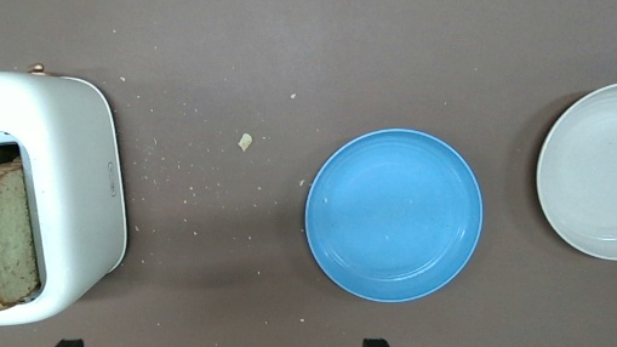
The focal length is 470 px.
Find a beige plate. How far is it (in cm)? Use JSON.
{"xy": [595, 174], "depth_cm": 51.9}
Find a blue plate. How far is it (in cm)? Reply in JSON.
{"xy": [394, 215], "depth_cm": 54.7}
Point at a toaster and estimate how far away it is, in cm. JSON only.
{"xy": [70, 191], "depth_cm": 41.5}
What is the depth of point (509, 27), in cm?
52.1
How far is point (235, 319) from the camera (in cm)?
57.3
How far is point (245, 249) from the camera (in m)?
0.562
